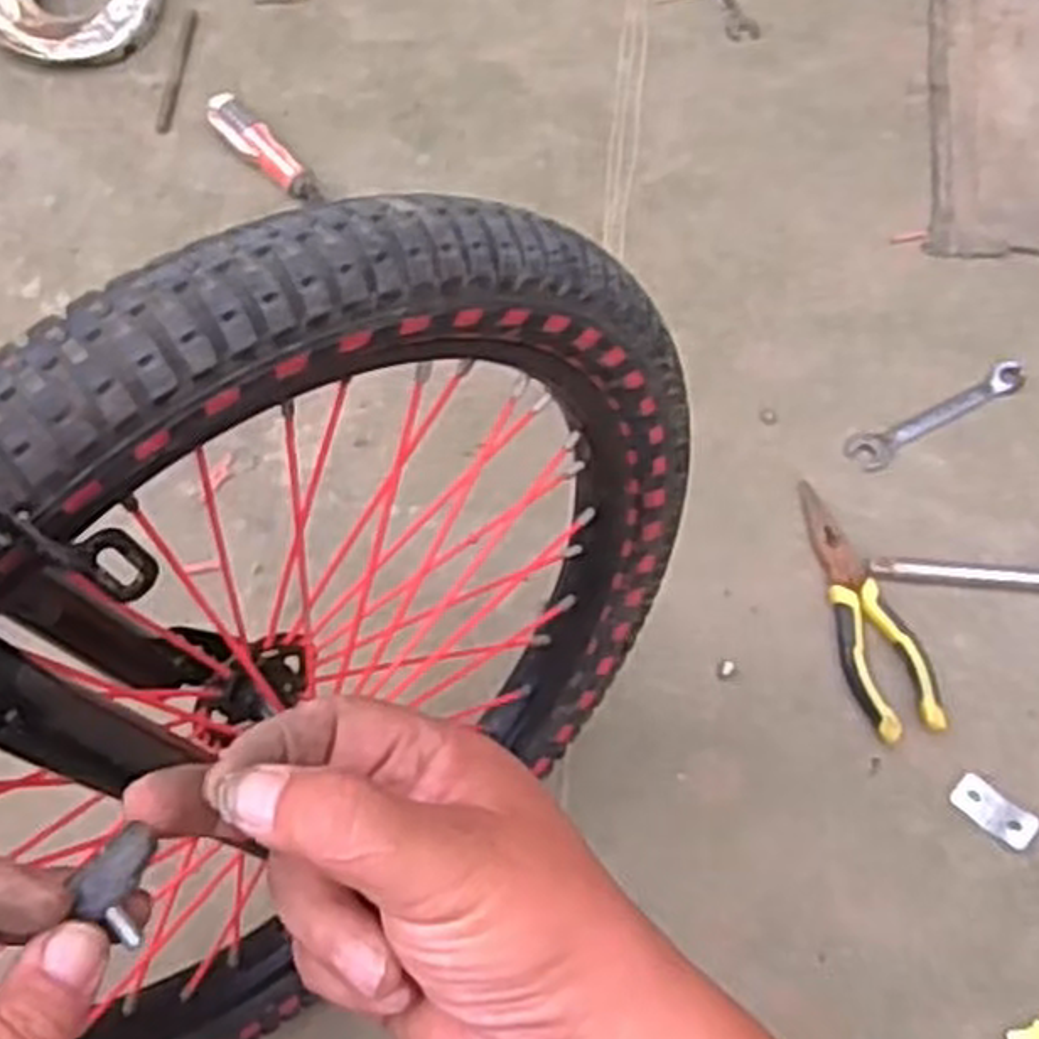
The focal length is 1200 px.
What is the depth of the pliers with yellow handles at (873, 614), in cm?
82.4
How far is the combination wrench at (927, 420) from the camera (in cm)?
90.1
